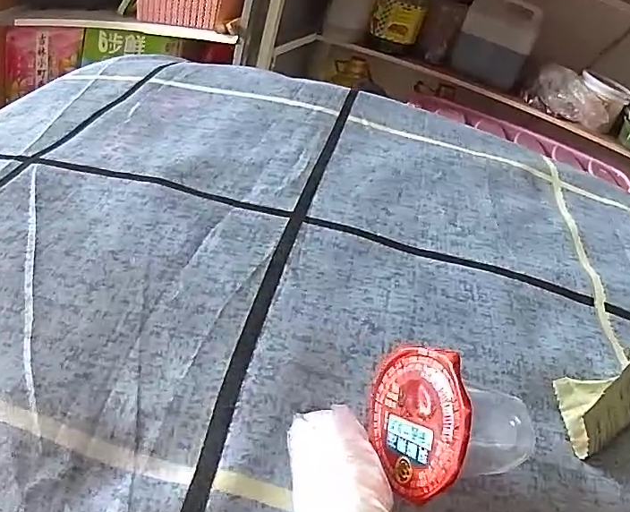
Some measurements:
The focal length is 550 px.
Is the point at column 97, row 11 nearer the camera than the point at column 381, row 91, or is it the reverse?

the point at column 97, row 11

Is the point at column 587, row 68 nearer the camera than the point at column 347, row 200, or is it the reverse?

the point at column 347, row 200

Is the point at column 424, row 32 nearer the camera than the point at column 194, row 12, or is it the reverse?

the point at column 194, row 12

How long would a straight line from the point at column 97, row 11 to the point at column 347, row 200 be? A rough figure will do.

110 centimeters

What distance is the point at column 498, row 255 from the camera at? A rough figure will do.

29 centimeters

